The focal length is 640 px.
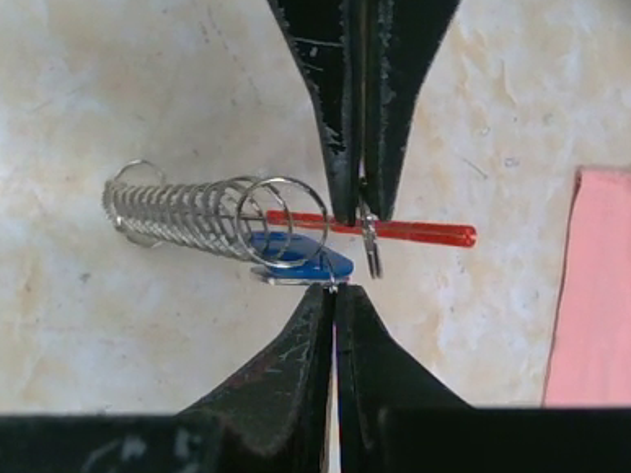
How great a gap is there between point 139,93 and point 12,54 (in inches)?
1.96

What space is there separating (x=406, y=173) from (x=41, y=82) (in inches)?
6.85

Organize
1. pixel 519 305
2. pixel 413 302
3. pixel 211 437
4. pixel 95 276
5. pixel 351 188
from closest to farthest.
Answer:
pixel 211 437 → pixel 351 188 → pixel 95 276 → pixel 413 302 → pixel 519 305

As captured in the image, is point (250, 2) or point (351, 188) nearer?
point (351, 188)

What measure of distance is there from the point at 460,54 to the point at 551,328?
6.62 inches

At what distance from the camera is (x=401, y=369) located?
0.305ft

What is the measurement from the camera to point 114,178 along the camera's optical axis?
0.894 ft

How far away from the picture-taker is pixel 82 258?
0.269 m

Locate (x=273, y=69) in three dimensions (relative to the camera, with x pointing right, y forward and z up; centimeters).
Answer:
(-1.9, 29.7, 7.8)

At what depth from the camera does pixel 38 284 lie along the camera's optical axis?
263 millimetres

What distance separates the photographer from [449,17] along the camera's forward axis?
0.324 ft

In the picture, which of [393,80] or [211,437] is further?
[393,80]

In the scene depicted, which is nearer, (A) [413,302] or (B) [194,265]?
(B) [194,265]

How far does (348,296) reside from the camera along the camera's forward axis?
131mm

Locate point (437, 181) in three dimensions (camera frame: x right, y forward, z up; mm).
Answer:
(65, 336, 29)

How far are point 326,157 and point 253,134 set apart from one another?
6.82 inches

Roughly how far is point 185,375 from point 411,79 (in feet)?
0.697

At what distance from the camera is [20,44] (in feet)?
0.841

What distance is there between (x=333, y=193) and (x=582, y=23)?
1.010 feet

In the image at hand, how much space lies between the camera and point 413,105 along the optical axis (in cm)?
11.6

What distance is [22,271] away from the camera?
26.1 centimetres

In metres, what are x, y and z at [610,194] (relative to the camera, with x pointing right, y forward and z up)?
(0.179, 0.376, 0.025)

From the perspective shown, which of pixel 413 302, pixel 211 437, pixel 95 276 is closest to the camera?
pixel 211 437
